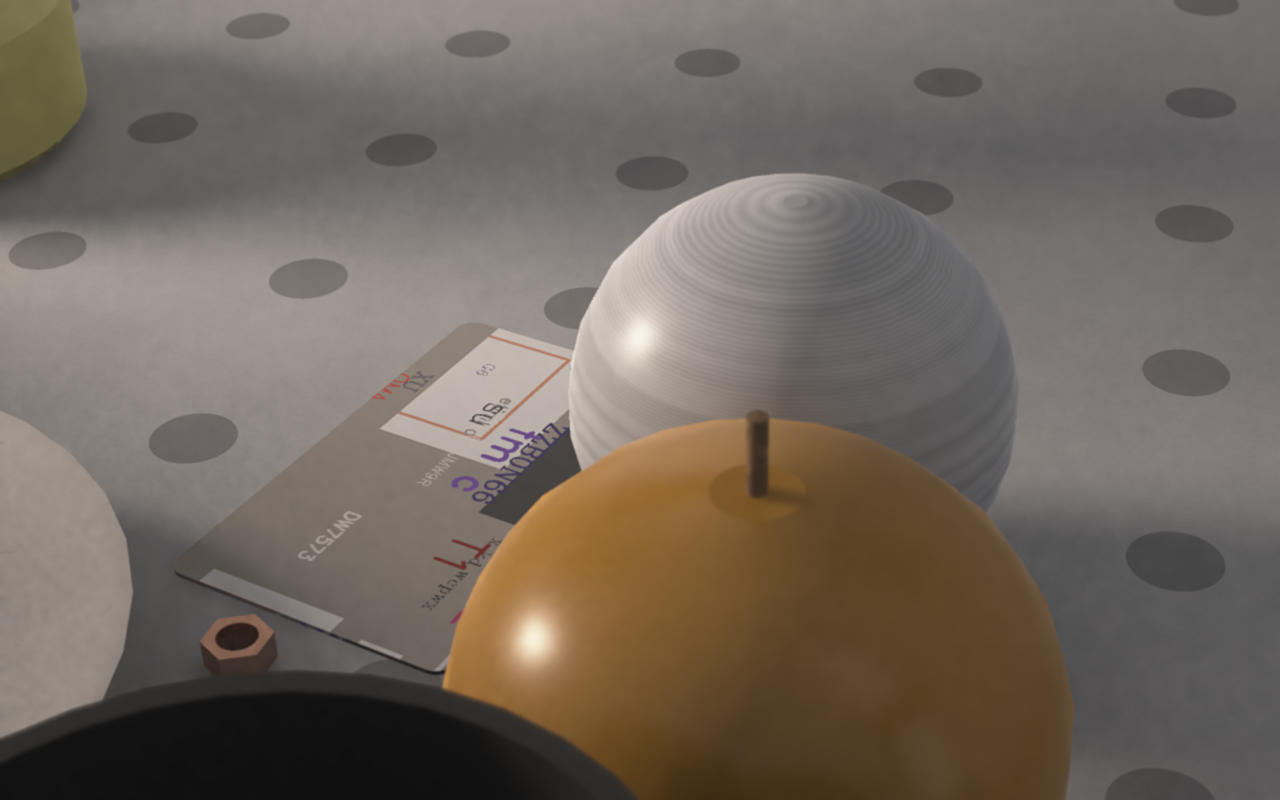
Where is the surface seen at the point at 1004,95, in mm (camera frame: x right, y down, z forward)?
(82, -68, 479)

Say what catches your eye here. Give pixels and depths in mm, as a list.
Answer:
- card (403,499): 355 mm

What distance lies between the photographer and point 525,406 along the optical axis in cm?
37.8

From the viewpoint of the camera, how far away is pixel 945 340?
11.55 inches

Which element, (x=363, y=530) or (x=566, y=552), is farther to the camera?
(x=363, y=530)

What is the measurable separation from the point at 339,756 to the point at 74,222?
25.9 cm

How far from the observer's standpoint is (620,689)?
22.6cm

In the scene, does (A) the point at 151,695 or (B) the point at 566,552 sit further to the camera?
(B) the point at 566,552

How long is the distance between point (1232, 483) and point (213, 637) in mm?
168

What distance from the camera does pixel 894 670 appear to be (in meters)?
0.225

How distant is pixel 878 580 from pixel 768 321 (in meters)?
0.066

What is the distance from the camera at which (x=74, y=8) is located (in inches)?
20.91

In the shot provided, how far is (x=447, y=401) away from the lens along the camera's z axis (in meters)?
0.380

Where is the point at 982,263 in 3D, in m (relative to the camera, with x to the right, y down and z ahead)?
(0.067, -0.027, 0.417)

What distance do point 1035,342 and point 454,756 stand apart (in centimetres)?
21.6

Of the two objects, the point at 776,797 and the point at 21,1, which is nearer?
the point at 776,797

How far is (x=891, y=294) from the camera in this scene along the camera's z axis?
292 mm

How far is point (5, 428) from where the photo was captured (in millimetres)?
345
